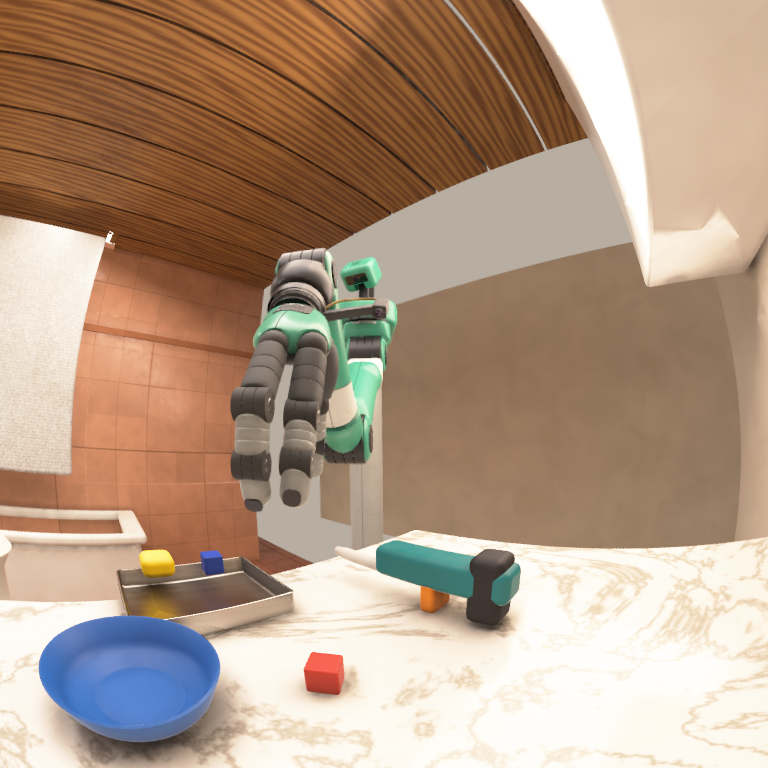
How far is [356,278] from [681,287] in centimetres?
267.7

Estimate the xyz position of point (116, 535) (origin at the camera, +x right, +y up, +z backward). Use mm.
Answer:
(-1503, -851, -1316)

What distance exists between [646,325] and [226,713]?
3.070m

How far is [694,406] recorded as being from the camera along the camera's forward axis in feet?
5.824

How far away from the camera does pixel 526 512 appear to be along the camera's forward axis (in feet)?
8.591

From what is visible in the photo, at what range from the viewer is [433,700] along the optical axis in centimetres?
21.2

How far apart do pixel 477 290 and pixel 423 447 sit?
1.709m

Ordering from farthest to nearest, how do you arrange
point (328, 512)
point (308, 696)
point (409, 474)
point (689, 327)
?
point (328, 512) → point (409, 474) → point (689, 327) → point (308, 696)

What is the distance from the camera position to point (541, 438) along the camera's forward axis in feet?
8.635

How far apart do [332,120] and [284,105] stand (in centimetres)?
23.9

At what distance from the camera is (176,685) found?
0.594 feet

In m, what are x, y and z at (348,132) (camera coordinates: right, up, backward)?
(-0.171, 1.210, -1.287)

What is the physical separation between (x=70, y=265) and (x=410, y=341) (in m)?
3.283

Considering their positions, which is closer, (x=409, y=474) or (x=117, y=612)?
(x=117, y=612)

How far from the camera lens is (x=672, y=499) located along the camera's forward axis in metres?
1.797

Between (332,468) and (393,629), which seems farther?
(332,468)

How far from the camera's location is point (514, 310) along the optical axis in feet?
9.574

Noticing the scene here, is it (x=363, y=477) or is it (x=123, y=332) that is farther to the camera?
(x=123, y=332)

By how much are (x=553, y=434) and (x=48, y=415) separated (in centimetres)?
365.0

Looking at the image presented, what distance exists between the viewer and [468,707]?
0.196 m

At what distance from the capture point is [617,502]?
82.96 inches

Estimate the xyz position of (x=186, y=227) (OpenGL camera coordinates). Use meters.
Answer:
(-1.389, 1.101, -1.888)

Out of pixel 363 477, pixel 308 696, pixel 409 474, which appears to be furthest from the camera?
pixel 409 474
